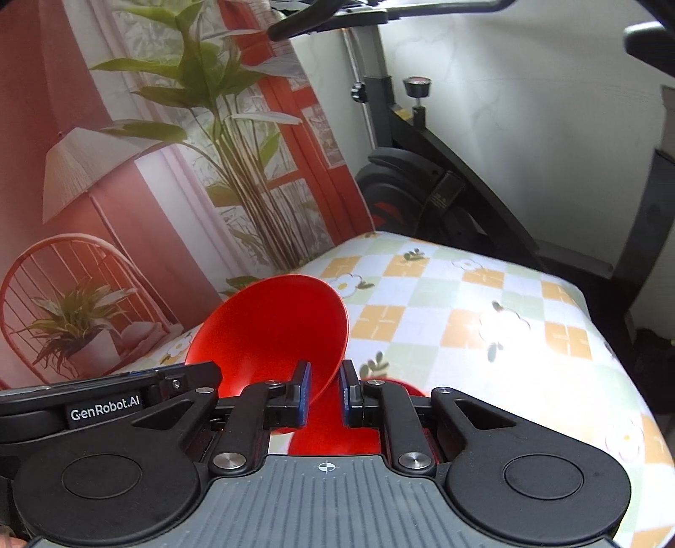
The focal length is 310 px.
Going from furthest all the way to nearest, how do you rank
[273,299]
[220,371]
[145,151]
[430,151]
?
[430,151] → [145,151] → [273,299] → [220,371]

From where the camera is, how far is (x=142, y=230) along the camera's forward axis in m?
0.556

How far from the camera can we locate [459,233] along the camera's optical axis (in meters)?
0.651

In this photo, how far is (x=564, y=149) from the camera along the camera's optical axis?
1.739ft

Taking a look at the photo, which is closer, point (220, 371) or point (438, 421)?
point (438, 421)

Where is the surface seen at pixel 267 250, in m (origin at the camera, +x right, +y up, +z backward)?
(-0.124, 0.099, -0.699)

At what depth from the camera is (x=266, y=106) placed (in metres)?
0.563

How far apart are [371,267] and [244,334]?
0.992 ft

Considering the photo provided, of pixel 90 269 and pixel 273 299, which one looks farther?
pixel 90 269

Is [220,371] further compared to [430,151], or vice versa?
[430,151]

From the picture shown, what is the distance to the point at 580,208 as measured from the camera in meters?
0.579

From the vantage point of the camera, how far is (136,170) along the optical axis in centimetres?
50.2

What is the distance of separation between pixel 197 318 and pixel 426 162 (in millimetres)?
624

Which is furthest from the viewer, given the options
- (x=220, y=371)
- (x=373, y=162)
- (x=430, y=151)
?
(x=373, y=162)

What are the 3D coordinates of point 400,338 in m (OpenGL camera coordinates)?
(0.088, -0.050, -0.348)

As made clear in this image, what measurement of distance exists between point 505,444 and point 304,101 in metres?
0.701

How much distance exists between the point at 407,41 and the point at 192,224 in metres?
0.809

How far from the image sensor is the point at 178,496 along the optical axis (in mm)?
43

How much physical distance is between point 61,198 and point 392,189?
764 mm

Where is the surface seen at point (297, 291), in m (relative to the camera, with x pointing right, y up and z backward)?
(-0.016, 0.002, -0.197)

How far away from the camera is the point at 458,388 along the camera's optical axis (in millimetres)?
269

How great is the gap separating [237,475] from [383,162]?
769 millimetres

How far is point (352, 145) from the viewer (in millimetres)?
977
